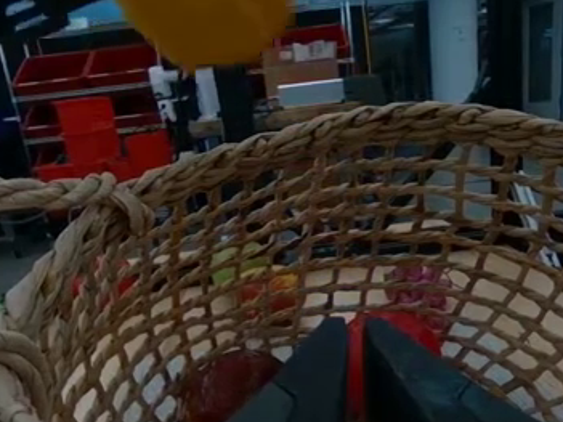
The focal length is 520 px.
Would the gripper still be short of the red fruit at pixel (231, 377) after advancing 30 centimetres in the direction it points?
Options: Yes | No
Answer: No
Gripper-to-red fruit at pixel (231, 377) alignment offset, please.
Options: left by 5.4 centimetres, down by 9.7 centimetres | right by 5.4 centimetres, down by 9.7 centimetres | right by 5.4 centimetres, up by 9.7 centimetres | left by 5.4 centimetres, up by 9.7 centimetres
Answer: left by 5.4 centimetres, down by 9.7 centimetres
